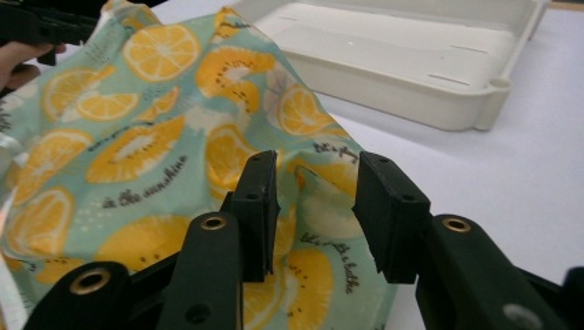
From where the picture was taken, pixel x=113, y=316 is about 2.0 inches away.
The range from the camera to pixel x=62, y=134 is 6.3 inches.
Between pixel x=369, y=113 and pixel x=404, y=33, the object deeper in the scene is pixel x=404, y=33.
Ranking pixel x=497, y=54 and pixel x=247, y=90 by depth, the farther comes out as pixel x=497, y=54.
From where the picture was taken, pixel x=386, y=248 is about 3.1 inches away.
